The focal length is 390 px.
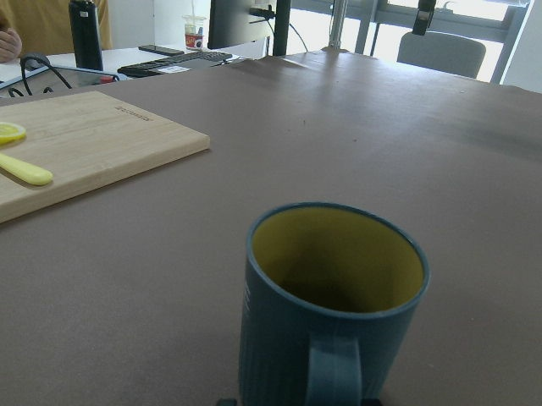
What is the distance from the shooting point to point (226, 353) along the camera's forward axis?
23.8 cm

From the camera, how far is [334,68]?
3.488 feet

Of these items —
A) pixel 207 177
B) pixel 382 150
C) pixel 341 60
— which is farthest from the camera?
pixel 341 60

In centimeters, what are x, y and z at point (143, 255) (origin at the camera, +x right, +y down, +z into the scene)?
(-10.0, 3.9, 30.7)

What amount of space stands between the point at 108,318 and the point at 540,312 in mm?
315

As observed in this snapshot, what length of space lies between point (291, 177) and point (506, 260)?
9.09 inches

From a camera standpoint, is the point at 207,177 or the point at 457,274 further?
the point at 207,177

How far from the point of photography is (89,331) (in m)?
0.240

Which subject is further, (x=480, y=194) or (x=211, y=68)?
(x=211, y=68)

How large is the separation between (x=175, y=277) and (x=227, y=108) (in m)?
0.420

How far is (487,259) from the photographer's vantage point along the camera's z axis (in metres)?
0.357

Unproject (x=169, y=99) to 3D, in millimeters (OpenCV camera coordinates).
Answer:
(-171, -179, 664)

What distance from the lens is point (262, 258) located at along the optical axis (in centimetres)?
20.0

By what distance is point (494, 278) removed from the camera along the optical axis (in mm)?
333

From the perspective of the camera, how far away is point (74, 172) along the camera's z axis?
373 mm

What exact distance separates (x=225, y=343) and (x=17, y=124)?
0.386m

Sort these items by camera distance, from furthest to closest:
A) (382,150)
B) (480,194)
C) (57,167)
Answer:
(382,150)
(480,194)
(57,167)

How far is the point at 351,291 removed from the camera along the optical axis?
0.222 meters

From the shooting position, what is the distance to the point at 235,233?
0.349 meters

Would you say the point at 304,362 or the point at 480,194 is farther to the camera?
the point at 480,194

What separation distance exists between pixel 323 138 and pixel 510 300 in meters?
0.344

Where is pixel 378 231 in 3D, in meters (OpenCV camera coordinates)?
(0.055, 0.013, 0.203)

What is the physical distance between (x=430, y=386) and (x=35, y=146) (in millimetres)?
422
